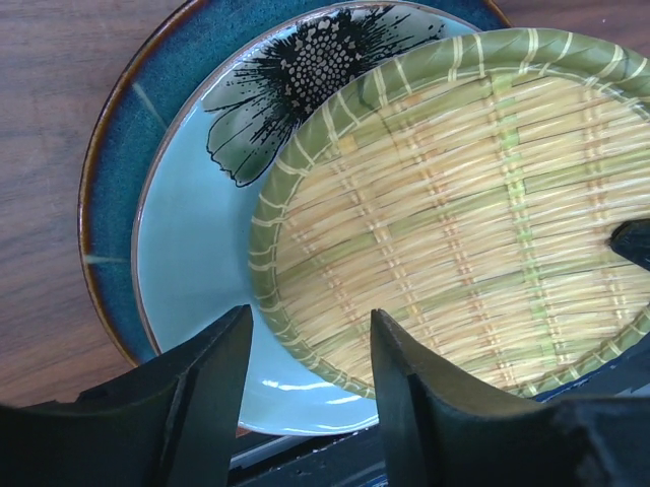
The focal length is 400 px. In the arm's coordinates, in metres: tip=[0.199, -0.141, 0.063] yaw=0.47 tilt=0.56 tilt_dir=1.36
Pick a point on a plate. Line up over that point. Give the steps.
Plate: pixel (186, 48)
Going straight down, the gripper lands at: (293, 286)
Error right in the image ≈ -0.031 m
Error up in the image ≈ 0.089 m
Image right, in the arm's axes = (cos(yaw), sin(yaw)) = (cos(0.47), sin(0.47)) = (0.892, 0.453)
Image up, in the arm's axes = (-sin(yaw), cos(yaw)) = (-0.453, 0.892)
Move = error right × image right + error up × image up = -0.031 × (0.892, 0.453) + 0.089 × (-0.453, 0.892) = (-0.068, 0.065) m
Target = tip + move = (0.199, -0.141) + (-0.068, 0.065) = (0.131, -0.076) m
Distance to move = √((-0.068)² + 0.065²) = 0.094 m
Lined up already (within 0.02 m)? 0.094 ≥ 0.02, so no
